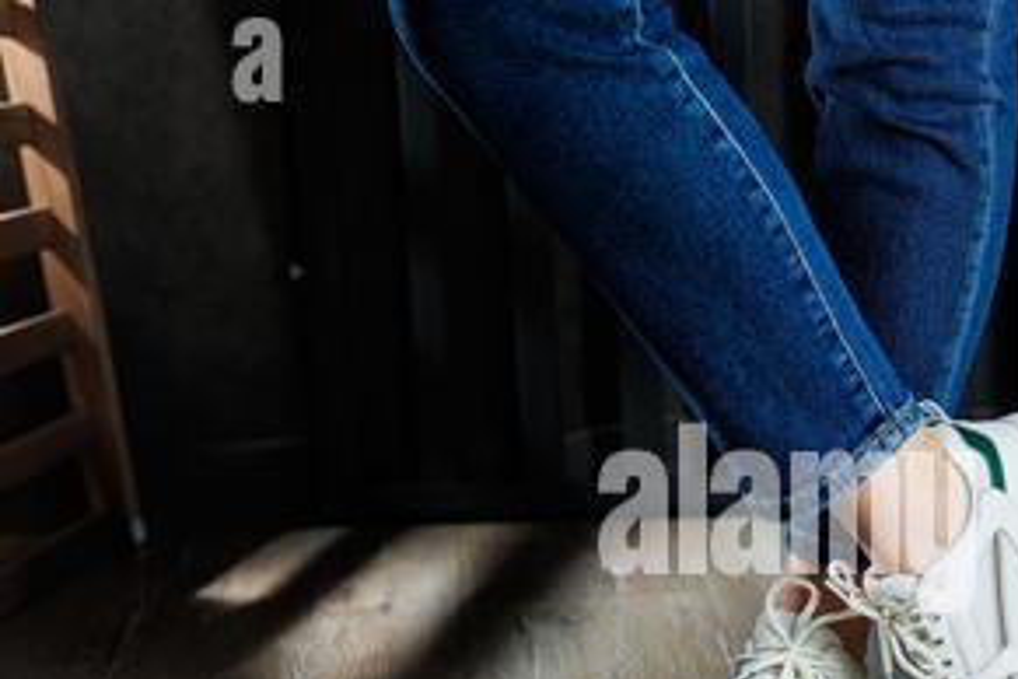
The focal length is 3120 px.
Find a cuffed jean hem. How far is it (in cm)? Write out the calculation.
Pixel: (848, 477)
Edges: (788, 533), (928, 400)
Size in pixels = sqrt((928 - 788)^2 + (533 - 400)^2) = 193 px
Actual size ≈ 11.2 cm
Depth = focal length * actual size / size in pixels = 3120 * 11.2 / 193 = 181.1 cm
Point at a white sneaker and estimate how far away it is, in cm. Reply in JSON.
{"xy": [1002, 621], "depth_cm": 187.2}
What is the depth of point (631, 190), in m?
1.754
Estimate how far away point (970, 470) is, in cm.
185.0
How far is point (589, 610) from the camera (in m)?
2.427
